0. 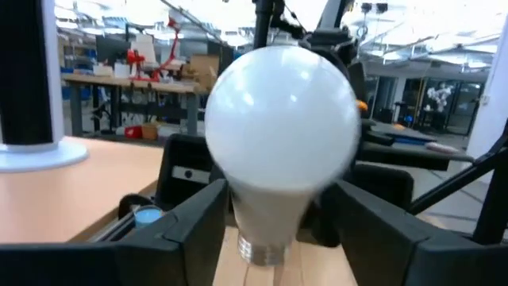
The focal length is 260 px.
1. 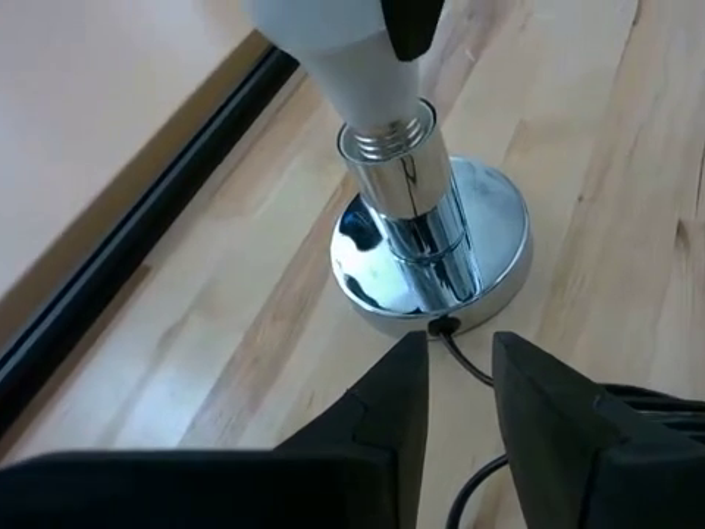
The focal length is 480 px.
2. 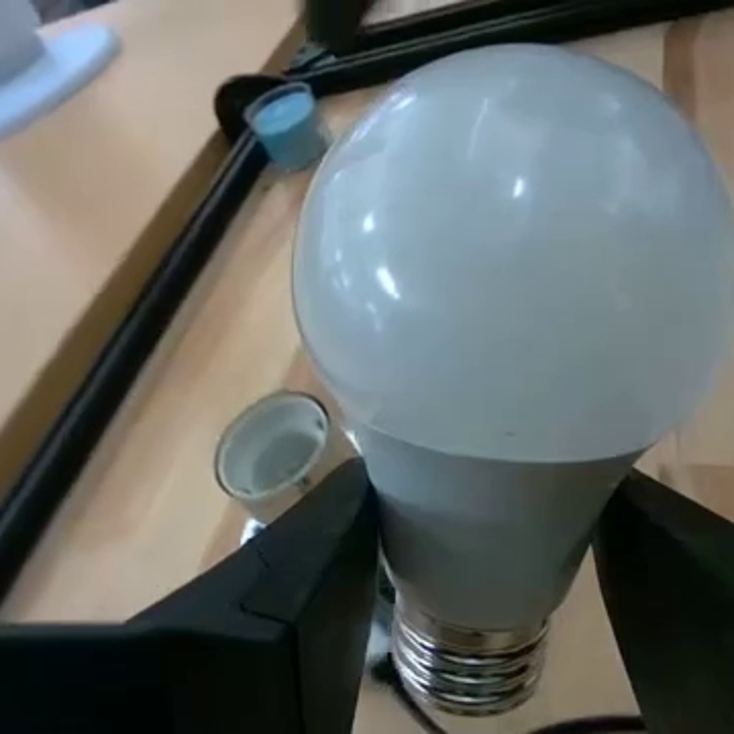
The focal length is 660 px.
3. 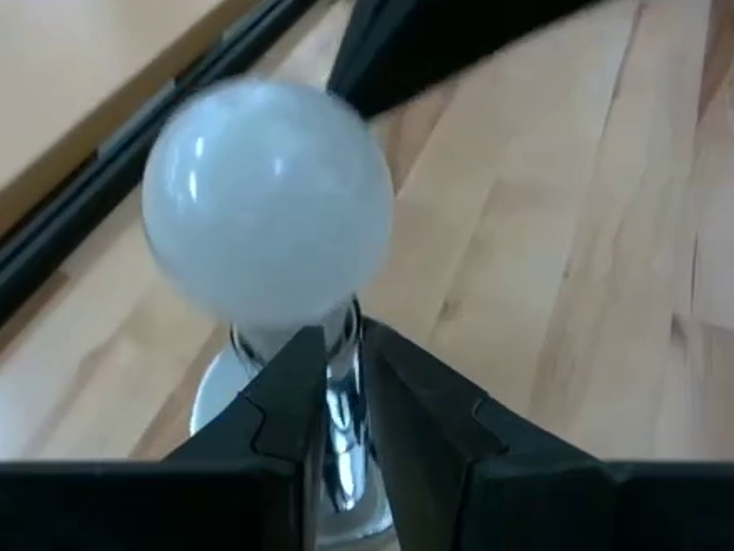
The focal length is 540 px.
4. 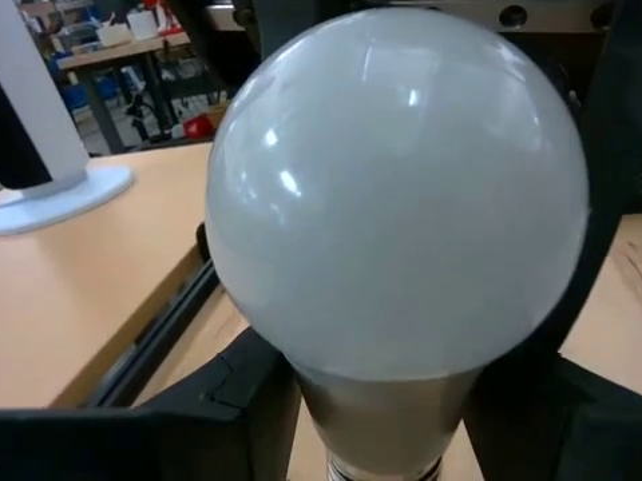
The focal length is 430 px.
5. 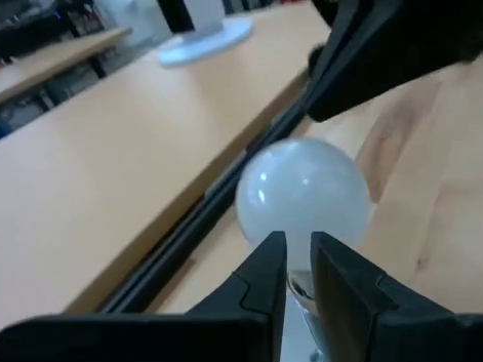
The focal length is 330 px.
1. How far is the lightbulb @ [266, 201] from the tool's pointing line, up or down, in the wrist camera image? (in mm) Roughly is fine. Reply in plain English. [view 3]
You need 30 mm up.
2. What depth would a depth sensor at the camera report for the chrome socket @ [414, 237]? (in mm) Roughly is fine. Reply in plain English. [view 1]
About 199 mm from the camera.
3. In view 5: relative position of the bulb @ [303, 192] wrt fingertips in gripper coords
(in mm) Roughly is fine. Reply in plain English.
3 mm right, 11 mm up and 19 mm forward, relative to the hand.
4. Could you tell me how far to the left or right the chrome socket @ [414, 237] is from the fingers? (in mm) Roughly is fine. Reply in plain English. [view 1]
Maybe 12 mm left.
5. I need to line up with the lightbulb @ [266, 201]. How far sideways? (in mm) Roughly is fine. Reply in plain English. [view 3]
Probably 16 mm left.
